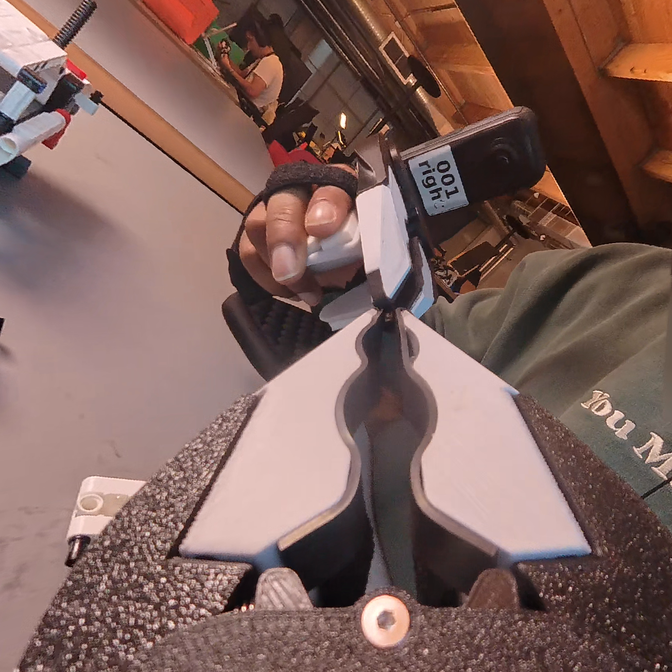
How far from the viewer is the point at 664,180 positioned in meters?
4.052

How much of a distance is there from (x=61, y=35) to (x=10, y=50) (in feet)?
0.397

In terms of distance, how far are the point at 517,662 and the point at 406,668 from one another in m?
0.013

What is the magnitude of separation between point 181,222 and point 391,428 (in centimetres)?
29.2

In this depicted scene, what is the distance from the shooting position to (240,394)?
29.1cm

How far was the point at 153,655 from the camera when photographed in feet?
0.170

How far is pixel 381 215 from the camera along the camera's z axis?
175 mm

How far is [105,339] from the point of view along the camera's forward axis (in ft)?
0.802

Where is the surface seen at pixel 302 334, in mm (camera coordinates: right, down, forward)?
(-27, 0, 394)

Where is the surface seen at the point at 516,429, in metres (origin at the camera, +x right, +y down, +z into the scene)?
(0.038, 0.020, 0.082)

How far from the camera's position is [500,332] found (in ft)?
1.145

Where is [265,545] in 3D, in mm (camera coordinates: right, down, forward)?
(-10, 33, 65)

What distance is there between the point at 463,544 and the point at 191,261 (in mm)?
377

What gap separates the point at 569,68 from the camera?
357.0 centimetres

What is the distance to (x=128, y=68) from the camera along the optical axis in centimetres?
63.2

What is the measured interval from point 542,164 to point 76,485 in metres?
0.280

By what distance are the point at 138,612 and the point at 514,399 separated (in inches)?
3.02

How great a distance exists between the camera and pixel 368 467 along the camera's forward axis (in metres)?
0.331
